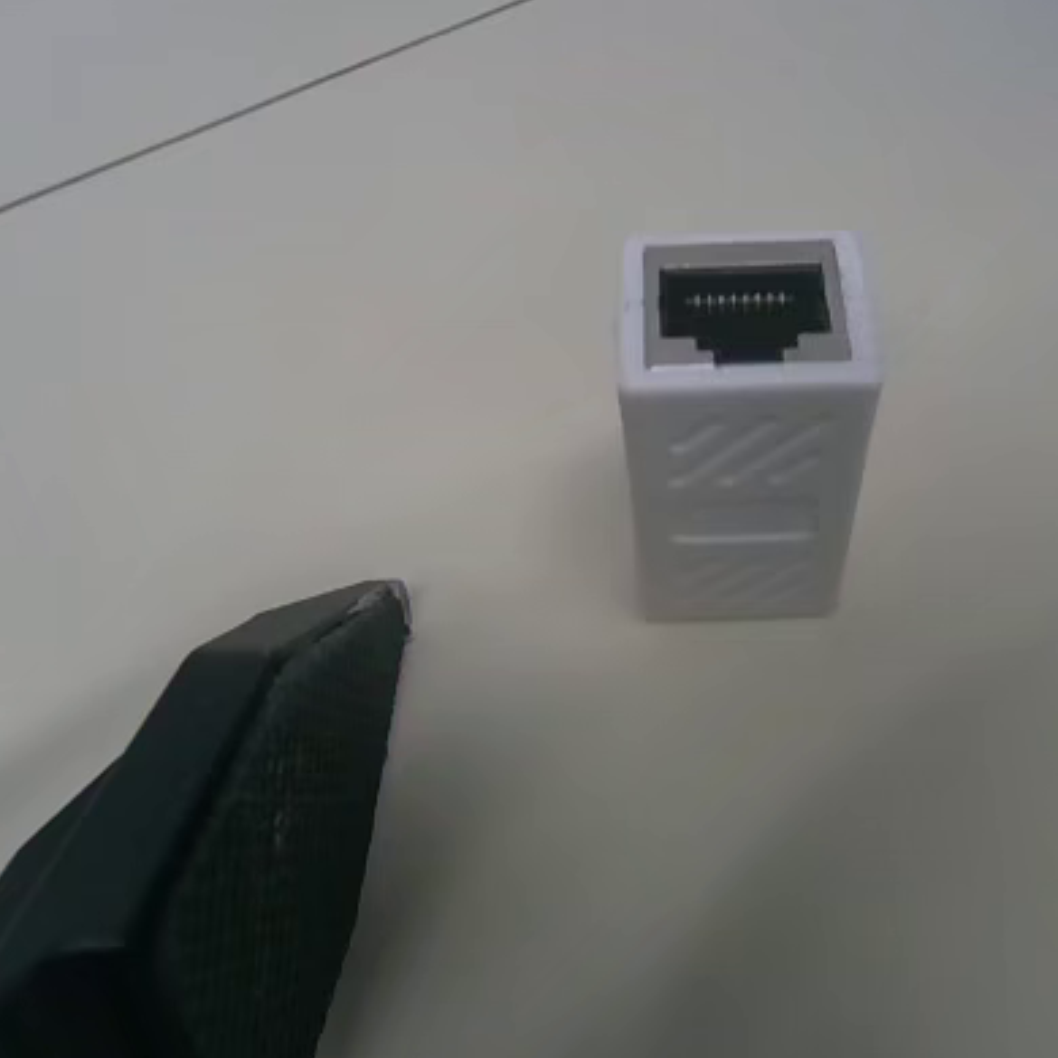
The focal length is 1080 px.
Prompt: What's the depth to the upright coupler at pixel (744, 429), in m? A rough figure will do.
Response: ~0.09 m

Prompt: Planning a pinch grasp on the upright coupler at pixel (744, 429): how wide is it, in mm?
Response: ~21 mm

